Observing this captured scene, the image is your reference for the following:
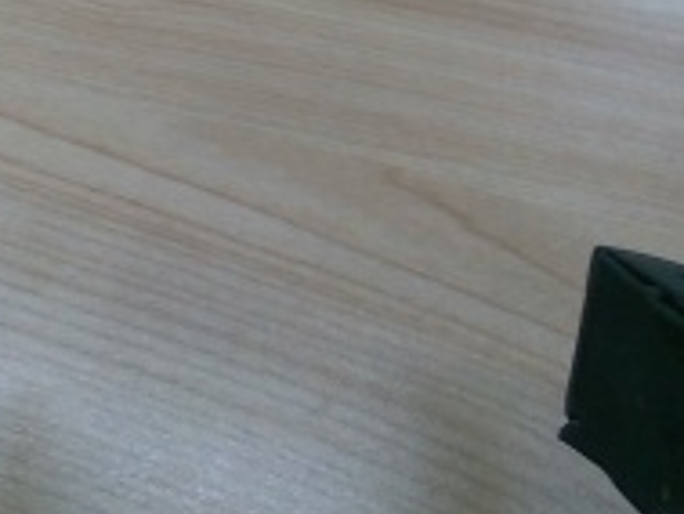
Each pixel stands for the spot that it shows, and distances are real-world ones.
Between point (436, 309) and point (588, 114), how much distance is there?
51mm

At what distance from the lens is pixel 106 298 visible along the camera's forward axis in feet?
0.41

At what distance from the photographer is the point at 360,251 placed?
5.31 inches

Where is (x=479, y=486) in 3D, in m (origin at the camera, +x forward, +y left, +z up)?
(0.122, -0.019, -0.034)

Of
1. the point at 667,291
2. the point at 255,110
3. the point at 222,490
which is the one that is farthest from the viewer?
the point at 255,110

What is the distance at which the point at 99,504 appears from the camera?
4.36 inches

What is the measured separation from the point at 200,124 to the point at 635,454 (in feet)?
0.28

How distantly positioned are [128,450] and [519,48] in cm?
10.4

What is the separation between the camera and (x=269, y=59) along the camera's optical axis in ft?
0.49

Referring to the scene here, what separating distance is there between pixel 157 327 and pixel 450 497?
5.1 cm

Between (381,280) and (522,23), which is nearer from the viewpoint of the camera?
(381,280)

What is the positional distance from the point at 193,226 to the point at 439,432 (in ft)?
0.17

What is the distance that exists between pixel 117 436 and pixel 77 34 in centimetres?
7.7

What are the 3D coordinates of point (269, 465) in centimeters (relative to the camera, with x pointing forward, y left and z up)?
(11.8, 1.1, -3.1)

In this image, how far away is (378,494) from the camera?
0.12 m

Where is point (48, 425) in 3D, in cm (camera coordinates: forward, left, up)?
(11.4, 4.4, -2.6)

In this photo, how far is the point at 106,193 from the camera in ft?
0.43

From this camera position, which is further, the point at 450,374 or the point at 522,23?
the point at 522,23

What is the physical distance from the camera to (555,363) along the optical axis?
13.3 cm

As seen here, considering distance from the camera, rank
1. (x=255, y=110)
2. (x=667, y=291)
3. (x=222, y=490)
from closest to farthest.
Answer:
1. (x=667, y=291)
2. (x=222, y=490)
3. (x=255, y=110)

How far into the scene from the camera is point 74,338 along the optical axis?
0.393 ft

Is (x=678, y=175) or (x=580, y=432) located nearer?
(x=580, y=432)

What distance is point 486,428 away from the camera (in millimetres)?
126
